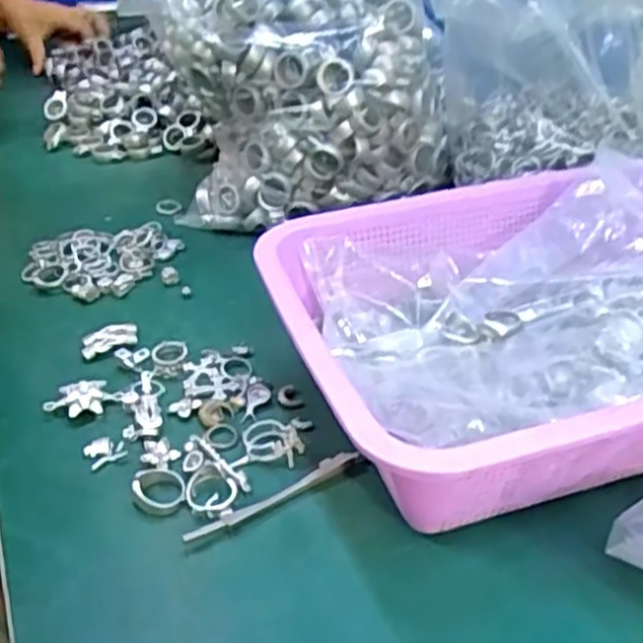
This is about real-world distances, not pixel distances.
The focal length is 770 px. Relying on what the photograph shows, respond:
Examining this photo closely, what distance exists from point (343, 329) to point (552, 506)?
142 mm

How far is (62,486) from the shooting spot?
0.403 meters

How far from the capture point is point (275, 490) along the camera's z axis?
15.65 inches

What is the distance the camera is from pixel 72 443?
1.398 feet

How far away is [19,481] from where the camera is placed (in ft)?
1.320

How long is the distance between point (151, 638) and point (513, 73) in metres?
0.510

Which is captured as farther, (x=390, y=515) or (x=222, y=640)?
(x=390, y=515)

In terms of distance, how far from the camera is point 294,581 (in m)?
0.352

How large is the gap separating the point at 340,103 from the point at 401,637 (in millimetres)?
369

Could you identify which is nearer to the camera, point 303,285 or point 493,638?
point 493,638

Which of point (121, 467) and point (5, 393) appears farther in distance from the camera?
point (5, 393)

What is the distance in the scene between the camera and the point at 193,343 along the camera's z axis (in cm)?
50.3

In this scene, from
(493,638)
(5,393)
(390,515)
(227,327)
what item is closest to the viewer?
(493,638)

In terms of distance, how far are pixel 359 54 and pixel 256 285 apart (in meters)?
0.184

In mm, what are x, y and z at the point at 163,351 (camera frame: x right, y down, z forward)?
(-102, 19, 489)

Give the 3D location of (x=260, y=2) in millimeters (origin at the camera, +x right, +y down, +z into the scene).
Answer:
(-45, -237, 569)

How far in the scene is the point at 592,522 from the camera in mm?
376

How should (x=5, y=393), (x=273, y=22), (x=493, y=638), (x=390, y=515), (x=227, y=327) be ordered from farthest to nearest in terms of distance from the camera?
(x=273, y=22)
(x=227, y=327)
(x=5, y=393)
(x=390, y=515)
(x=493, y=638)

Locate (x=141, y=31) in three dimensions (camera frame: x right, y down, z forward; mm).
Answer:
(-223, -360, 945)

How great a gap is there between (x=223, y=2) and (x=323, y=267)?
253 mm

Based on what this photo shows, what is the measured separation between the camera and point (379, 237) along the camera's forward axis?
48.2 centimetres

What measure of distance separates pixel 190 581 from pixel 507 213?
0.305m

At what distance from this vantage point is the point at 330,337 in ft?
1.378
